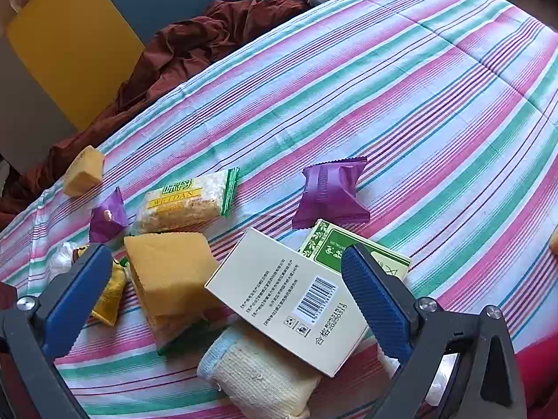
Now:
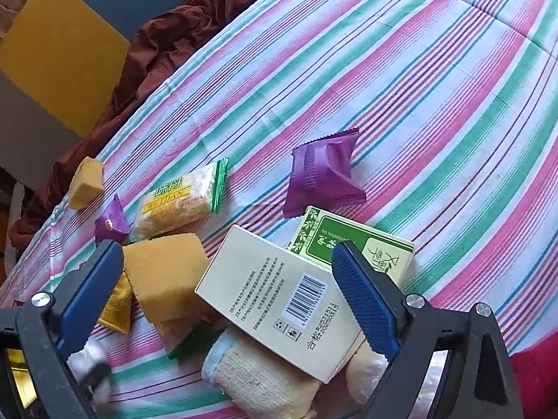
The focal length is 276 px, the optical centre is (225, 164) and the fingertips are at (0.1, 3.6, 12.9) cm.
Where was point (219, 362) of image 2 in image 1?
[221, 358]
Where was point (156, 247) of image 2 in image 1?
[164, 241]
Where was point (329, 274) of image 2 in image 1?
[339, 277]
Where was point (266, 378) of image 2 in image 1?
[270, 374]
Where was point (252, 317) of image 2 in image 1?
[263, 314]
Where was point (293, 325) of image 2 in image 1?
[303, 322]
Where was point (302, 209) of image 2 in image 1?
[311, 222]
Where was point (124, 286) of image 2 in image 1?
[118, 279]
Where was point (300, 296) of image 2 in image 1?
[312, 296]
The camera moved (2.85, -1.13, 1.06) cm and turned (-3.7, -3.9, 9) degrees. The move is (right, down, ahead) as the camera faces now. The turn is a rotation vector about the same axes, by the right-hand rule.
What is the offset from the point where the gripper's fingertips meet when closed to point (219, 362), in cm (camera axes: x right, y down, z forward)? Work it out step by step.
Same point in image 1: (221, 358)
Lens distortion: too large to triangulate
Depth ≈ 13.7 cm
Right of the camera ≈ -0.4 cm
Down from the camera ≈ 12.1 cm
From the fingertips = (right, down, depth) − fingertips = (-0.4, 12.1, 13.7) − (0.1, 3.6, 12.9) = (-0.5, 8.5, 0.8) cm
Between the fingers? no
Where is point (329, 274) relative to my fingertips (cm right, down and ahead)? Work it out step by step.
Same point in image 1: (339, 277)
Lens distortion: too large to triangulate
Depth ≈ 11.9 cm
Right of the camera ≈ 5.0 cm
Down from the camera ≈ 5.3 cm
From the fingertips = (right, down, depth) − fingertips = (5.0, 5.3, 11.9) − (0.1, 3.6, 12.9) = (4.9, 1.7, -1.0) cm
Between the fingers? maybe
